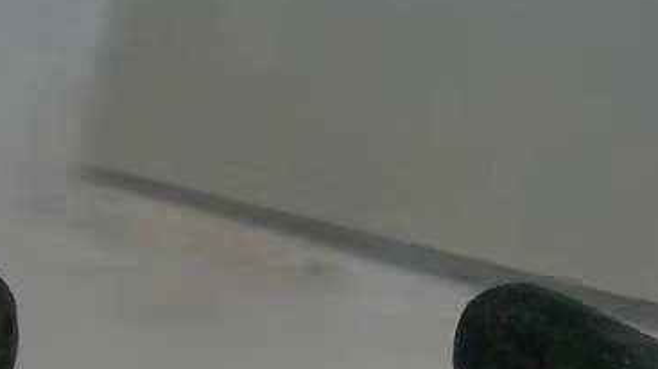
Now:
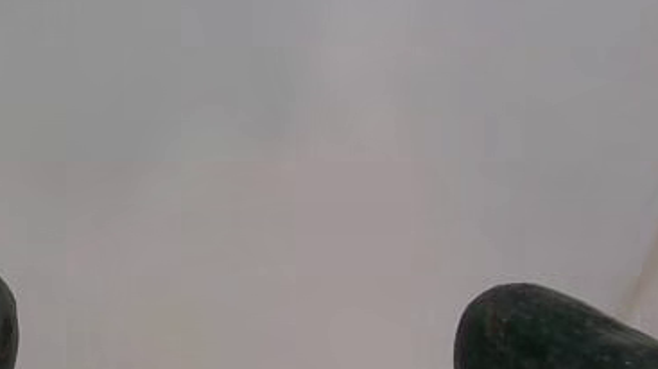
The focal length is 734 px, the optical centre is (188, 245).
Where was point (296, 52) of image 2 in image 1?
out of view
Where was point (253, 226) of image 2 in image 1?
out of view
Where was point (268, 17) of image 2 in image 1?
out of view
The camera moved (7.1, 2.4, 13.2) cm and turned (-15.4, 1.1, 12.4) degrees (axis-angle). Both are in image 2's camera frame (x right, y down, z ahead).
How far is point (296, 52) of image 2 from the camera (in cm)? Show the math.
In image 1: out of view, so can't triangulate
Estimated depth ~ 18.7 cm
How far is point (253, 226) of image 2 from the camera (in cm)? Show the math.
In image 1: out of view, so can't triangulate
Estimated depth ~ 22.1 cm
